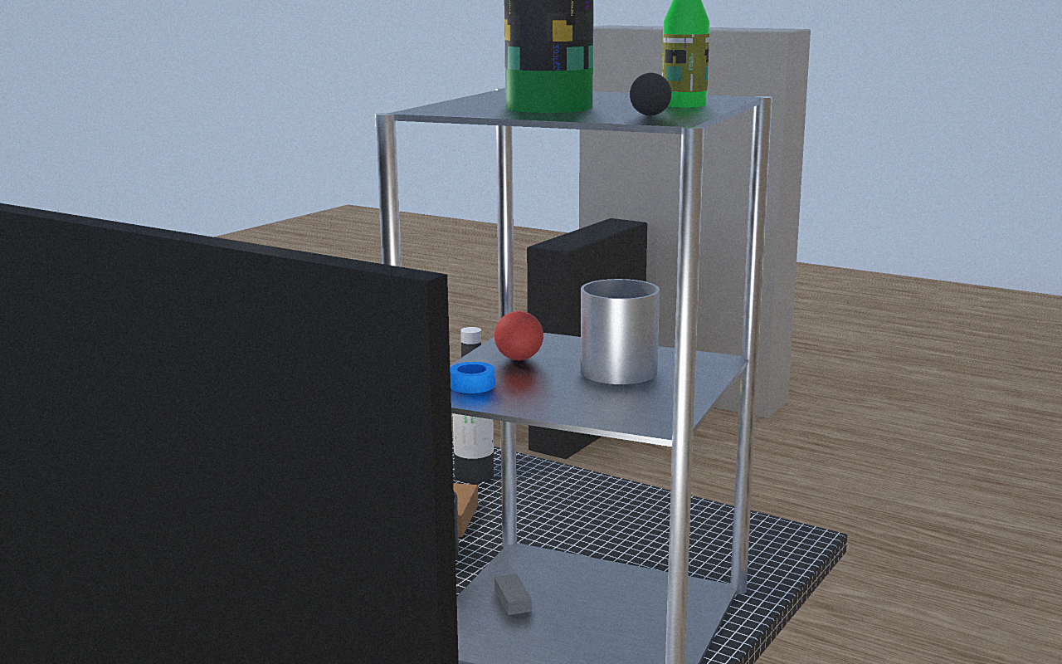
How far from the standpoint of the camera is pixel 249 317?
2.594ft

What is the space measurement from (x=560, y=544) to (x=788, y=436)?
7.726ft

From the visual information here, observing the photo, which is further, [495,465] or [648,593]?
[495,465]

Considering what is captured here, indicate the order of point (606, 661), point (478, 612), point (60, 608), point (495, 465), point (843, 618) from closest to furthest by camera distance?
point (60, 608) → point (606, 661) → point (478, 612) → point (495, 465) → point (843, 618)

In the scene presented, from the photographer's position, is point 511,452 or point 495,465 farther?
point 495,465

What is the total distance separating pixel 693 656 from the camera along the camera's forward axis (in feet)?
4.260

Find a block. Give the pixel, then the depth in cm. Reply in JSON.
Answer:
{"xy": [513, 594], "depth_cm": 139.6}

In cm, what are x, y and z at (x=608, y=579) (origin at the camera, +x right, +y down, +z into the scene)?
(9.7, 30.9, 146.3)

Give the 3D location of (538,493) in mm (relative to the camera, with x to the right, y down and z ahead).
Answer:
(12, 237, 1723)

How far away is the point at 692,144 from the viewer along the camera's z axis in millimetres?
1023

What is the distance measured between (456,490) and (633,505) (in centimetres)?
25.4

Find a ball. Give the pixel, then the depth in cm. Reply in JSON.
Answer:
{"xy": [650, 94], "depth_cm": 109.0}

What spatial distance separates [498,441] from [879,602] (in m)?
1.379

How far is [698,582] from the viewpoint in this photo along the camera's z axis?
57.31 inches

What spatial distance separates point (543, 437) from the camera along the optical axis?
11.954ft

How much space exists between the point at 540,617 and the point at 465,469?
1.349 feet

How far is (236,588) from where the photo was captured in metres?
0.873

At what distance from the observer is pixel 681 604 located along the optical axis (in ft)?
3.790

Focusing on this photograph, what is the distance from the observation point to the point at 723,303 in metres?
3.916
